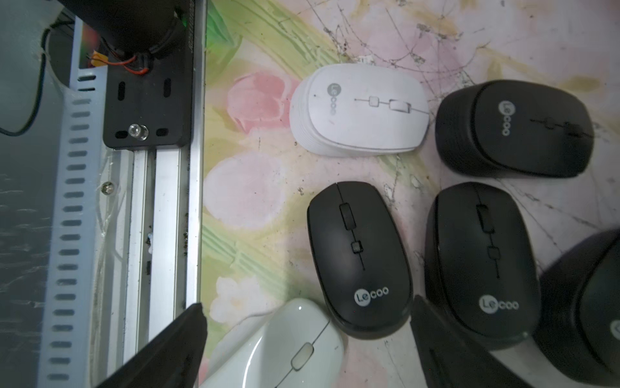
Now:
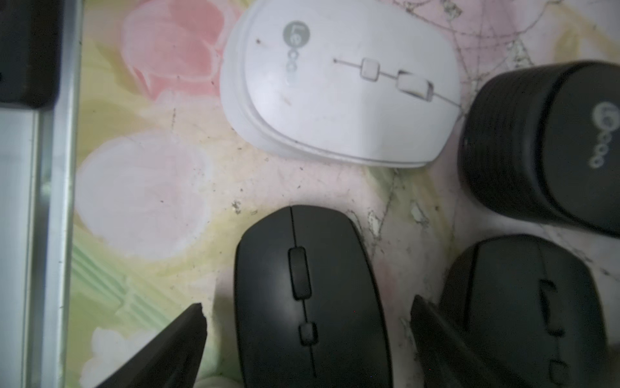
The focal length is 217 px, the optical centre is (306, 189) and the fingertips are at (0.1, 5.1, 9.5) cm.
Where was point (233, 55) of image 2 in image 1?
[301, 103]
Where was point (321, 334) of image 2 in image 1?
[364, 246]
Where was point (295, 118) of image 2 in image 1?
[337, 130]
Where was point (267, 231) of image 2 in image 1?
[325, 197]
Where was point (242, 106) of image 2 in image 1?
[307, 128]
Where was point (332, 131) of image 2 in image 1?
[357, 135]
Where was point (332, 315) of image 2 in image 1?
[369, 236]
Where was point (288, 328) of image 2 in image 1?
[344, 246]
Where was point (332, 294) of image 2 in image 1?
[368, 225]
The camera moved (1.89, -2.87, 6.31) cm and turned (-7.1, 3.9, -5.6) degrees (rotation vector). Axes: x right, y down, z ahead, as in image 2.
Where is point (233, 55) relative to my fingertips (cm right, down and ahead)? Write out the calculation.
Match in image 1: (301, 103)
Lens distortion: small
Without the rotation = (301, 103) rotated by (7.1, -3.9, 5.6) degrees = (296, 69)
Disparity in x = 296 − 233 = 63 px
Pixels from centre = 296 − 306 = -10 px
Depth = (focal length × move right − pixels from centre × move ahead) ÷ disparity = (217 × 1.89 − (-10) × 6.31) ÷ 63 = (410.13 − (-63.1)) ÷ 63 = 473.23 ÷ 63 = 7.5 cm
Right of the camera ≈ -2.5 cm
Down from the camera ≈ -4.3 cm
From the fingertips = (right, down, depth) − fingertips = (-2.5, -4.3, 7.5) − (0.1, 5.1, 9.5) = (-2.6, -9.4, -2.0) cm
Between the fingers? no
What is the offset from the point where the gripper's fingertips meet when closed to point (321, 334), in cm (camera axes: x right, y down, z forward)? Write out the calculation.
Match in image 1: (364, 246)
Lens distortion: small
Without the rotation = (364, 246) rotated by (7.1, -3.9, 5.6) degrees = (343, 222)
Disparity in y = 222 − 334 = -112 px
Pixels from centre = 222 − 189 = 33 px
Depth = (focal length × move down − pixels from centre × move ahead) ÷ disparity = (217 × (-2.87) − 33 × 6.31) ÷ (-112) = (-622.79 − 208.23) ÷ (-112) = -831.02 ÷ (-112) = 7.4 cm
Right of the camera ≈ 0.5 cm
Down from the camera ≈ 4.6 cm
From the fingertips = (right, down, depth) − fingertips = (0.5, 4.6, 7.4) − (0.1, 5.1, 9.5) = (0.4, -0.5, -2.1) cm
Between the fingers? maybe
